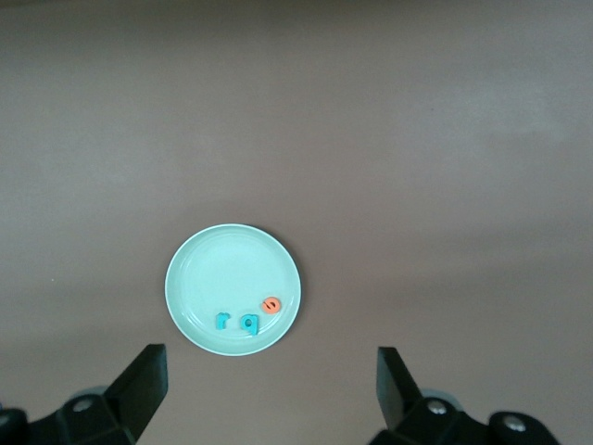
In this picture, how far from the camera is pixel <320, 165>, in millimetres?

about 527 millimetres

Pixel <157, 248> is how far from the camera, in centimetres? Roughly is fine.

about 54 centimetres

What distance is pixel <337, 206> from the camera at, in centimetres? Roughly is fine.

about 53 centimetres

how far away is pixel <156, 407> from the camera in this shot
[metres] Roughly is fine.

about 0.14 metres

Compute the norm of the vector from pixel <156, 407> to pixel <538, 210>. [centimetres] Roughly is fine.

about 58 centimetres

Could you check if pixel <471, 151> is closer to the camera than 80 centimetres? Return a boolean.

true

